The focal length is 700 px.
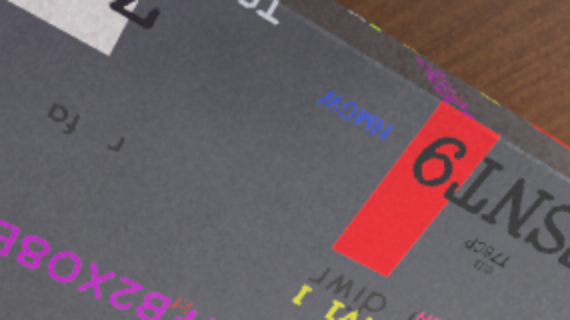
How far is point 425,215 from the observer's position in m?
0.160

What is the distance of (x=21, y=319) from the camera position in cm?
17.1

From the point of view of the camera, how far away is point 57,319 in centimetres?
17.1

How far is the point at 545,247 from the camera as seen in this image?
0.165 metres

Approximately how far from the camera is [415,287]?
0.169m

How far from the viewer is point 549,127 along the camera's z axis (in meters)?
0.195

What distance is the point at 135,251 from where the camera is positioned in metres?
0.163
